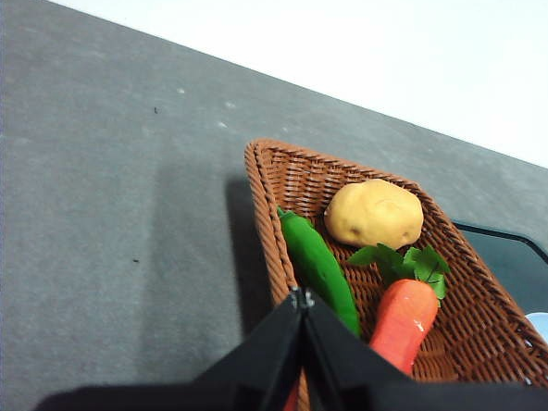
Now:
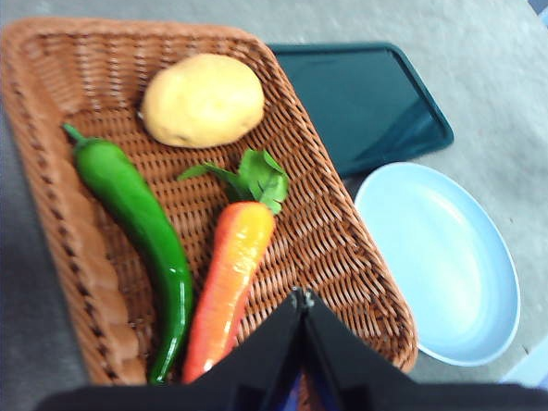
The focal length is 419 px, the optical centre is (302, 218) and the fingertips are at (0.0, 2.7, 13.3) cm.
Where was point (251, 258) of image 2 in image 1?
[418, 321]
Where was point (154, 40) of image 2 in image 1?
[341, 170]
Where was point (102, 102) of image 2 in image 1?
[293, 208]
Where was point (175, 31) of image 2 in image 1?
[357, 168]
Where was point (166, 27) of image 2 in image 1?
[351, 164]
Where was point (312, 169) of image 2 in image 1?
[471, 277]
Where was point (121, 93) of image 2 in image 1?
[308, 205]
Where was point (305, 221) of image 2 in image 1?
[465, 325]
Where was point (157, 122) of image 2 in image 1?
[340, 214]
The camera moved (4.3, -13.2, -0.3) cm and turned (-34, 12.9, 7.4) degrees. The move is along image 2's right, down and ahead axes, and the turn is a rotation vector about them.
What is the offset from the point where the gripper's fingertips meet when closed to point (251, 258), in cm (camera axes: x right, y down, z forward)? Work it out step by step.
In image 1: (418, 321)
Lens distortion: small
Without the rotation = (418, 321) rotated by (34, -12.9, -7.4) degrees = (317, 54)
Shift in y = 54 − 258 = -204 px
Pixels from centre = 54 − 218 = -164 px
Depth = (focal length × move down − pixels from centre × move ahead) / shift = (419 × (-13.2) − (-164) × (-0.3)) / (-204) = (-5530.8 − 49.2) / (-204) = -5580 / (-204) = 27.4 cm
Right of the camera = (x − centre x) × depth / focal length = (251 − 302) × 27.4 / 419 = -3.3 cm
Down from the camera = (y − centre y) × depth / focal length = (258 − 218) × 27.4 / 419 = 2.6 cm
From the fingertips = (right, down, depth) − fingertips = (-3.3, 2.6, 27.4) − (0.0, 2.7, 13.3) = (-3.3, -0.1, 14.1) cm
Between the fingers? no
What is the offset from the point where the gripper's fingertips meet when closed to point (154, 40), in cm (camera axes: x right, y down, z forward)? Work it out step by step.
In image 1: (341, 170)
Lens distortion: small
Without the rotation = (341, 170) rotated by (34, -12.9, -7.4) degrees = (212, -142)
Shift in y = -142 − 40 = -182 px
Pixels from centre = -142 − 218 = -360 px
Depth = (focal length × move down − pixels from centre × move ahead) / shift = (419 × (-13.2) − (-360) × (-0.3)) / (-182) = (-5530.8 − 108) / (-182) = -5638.8 / (-182) = 31.0 cm
Right of the camera = (x − centre x) × depth / focal length = (154 − 302) × 31.0 / 419 = -10.9 cm
Down from the camera = (y − centre y) × depth / focal length = (40 − 218) × 31.0 / 419 = -13.2 cm
From the fingertips = (right, down, depth) − fingertips = (-10.9, -13.2, 31.0) − (0.0, 2.7, 13.3) = (-10.9, -15.9, 17.7) cm
Between the fingers? no
